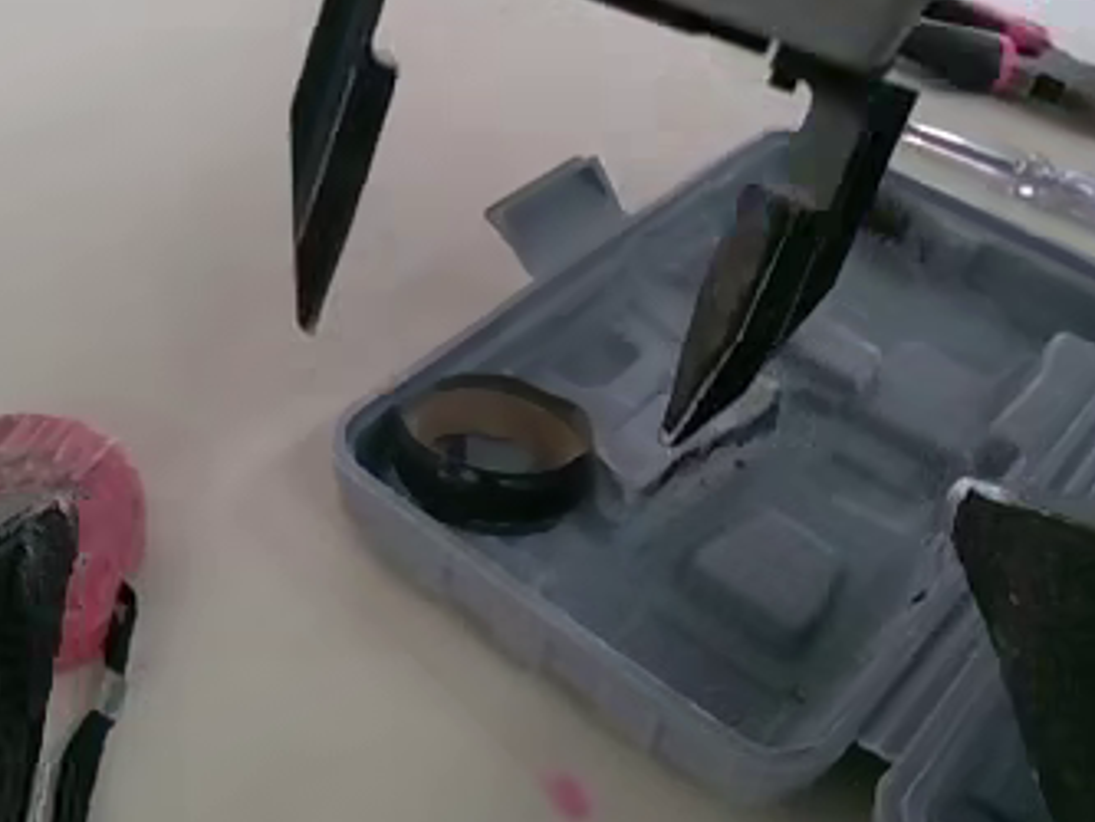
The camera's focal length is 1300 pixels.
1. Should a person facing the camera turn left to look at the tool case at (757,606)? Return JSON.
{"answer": "yes"}
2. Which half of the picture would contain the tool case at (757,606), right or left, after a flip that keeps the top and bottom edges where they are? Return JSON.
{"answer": "left"}
